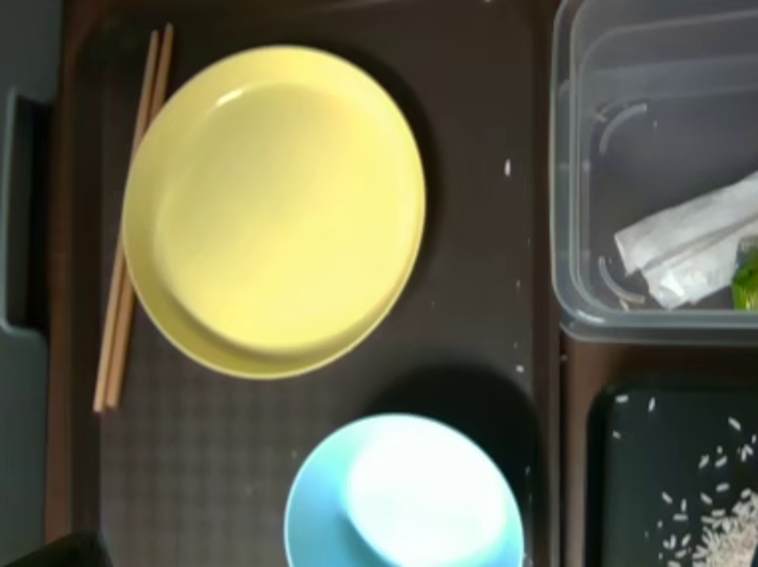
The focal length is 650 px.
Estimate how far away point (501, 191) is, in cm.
34.7
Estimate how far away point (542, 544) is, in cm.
33.8
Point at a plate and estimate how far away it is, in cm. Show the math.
Position in the image: (274, 209)
Edge pixels: (273, 48), (273, 377)
Size in the image = 377 − 48 = 329 px
Actual size ≈ 19.1 cm
Distance from the camera = focal length × actual size ÷ size in the image = 650 × 19.1 ÷ 329 = 37.7 cm
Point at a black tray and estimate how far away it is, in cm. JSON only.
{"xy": [195, 454], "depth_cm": 39.3}
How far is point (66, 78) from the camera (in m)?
0.419
